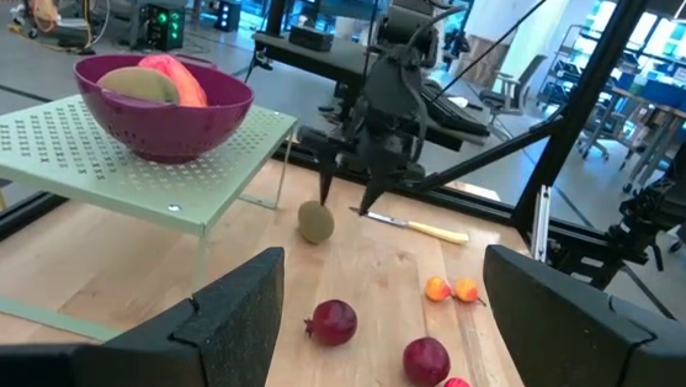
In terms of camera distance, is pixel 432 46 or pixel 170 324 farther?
pixel 432 46

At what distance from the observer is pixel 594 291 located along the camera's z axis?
0.250 feet

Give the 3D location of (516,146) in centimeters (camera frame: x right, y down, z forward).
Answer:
(32.8, -9.0, 74.9)

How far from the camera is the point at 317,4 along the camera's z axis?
108.0cm

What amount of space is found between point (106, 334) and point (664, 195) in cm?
91.8

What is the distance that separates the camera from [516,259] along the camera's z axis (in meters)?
0.094

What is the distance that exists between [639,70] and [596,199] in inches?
70.34

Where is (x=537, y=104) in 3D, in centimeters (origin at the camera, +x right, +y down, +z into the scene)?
(227.6, -104.4, 461.9)

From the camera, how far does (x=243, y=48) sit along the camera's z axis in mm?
5108

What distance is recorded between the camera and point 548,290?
0.253 ft

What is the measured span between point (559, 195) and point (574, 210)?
25.3 centimetres

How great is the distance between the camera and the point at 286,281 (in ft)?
1.638

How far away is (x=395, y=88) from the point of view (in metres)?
0.439

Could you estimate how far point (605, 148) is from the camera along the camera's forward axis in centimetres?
482.5

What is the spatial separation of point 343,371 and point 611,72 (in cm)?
66.3

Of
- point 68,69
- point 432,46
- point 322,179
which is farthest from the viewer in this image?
point 68,69

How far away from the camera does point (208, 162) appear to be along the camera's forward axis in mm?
394

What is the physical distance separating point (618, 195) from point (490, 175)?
159.8 cm

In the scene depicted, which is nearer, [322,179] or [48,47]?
[322,179]

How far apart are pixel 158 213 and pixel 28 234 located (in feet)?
0.865

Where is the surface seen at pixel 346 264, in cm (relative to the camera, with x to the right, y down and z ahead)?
(0.5, 10.0, 56.3)

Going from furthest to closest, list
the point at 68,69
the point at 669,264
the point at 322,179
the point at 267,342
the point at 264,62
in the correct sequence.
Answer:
the point at 68,69 > the point at 669,264 > the point at 264,62 > the point at 322,179 > the point at 267,342

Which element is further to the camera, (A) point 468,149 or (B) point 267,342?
(A) point 468,149
